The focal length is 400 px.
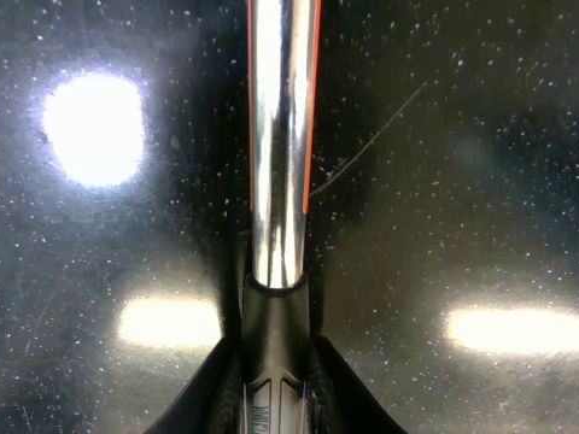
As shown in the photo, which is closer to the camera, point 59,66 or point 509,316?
point 59,66

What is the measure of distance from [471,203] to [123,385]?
9.6cm

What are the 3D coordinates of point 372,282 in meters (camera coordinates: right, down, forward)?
(0.019, 0.015, 0.091)

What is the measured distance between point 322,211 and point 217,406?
0.041 meters

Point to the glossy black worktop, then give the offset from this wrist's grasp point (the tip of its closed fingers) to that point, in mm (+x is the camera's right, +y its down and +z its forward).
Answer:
(95, 127), offset (-31, -48, -29)

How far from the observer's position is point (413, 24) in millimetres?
66

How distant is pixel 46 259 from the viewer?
8.2 centimetres

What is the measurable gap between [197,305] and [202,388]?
2.4 cm

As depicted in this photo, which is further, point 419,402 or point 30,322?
point 419,402

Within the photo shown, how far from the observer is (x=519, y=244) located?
8.8 cm

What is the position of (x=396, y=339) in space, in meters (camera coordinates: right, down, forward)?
(0.027, 0.031, 0.100)

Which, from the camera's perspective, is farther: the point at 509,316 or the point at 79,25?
the point at 509,316

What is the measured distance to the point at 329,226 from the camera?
83 millimetres

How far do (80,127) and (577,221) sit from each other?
0.335ft

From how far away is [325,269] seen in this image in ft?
0.289

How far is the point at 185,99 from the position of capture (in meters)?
0.069

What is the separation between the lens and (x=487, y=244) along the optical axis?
0.288ft

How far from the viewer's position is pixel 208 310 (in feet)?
0.301
